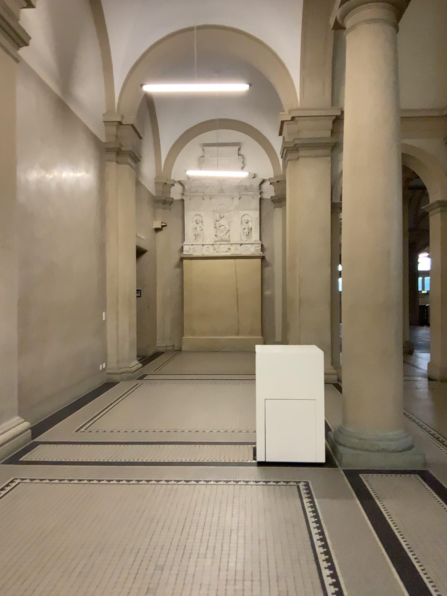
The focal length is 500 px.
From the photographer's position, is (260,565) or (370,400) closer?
(260,565)

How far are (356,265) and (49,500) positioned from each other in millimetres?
3146

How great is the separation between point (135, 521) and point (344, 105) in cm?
395

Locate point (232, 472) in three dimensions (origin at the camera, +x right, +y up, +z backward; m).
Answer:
(0.07, -1.48, -4.14)

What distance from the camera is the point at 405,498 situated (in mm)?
3607

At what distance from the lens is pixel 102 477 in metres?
4.02

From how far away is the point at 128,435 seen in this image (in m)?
4.97

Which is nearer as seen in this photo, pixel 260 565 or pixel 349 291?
pixel 260 565

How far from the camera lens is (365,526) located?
3.18 meters

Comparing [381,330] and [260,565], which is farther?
[381,330]

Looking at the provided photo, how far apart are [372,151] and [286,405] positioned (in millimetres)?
2370

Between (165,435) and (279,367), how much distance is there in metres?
1.45

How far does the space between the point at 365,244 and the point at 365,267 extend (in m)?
0.21

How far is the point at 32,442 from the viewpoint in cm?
483

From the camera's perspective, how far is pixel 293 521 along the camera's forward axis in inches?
128

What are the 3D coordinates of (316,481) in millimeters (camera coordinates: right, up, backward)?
(732, -1474, -3934)

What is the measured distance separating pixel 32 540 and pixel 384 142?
13.4ft

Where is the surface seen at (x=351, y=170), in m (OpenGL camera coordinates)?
(1.16, 1.15, -4.50)

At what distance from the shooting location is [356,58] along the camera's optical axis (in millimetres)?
4547

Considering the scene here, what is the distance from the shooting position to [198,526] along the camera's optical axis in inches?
125

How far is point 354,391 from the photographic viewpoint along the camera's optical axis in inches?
176
